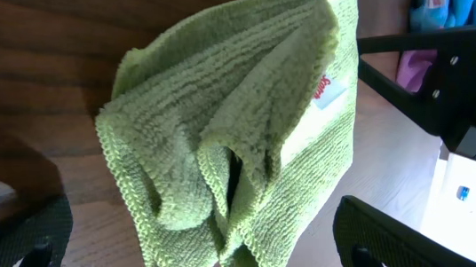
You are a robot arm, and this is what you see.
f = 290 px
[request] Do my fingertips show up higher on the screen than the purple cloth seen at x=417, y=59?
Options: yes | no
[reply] no
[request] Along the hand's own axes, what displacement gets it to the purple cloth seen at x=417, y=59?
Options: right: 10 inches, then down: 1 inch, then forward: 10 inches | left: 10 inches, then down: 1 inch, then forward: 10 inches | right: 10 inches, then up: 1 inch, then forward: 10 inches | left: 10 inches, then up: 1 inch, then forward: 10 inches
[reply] right: 10 inches, then down: 1 inch, then forward: 10 inches
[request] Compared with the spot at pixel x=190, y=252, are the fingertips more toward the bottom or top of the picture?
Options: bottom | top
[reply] top
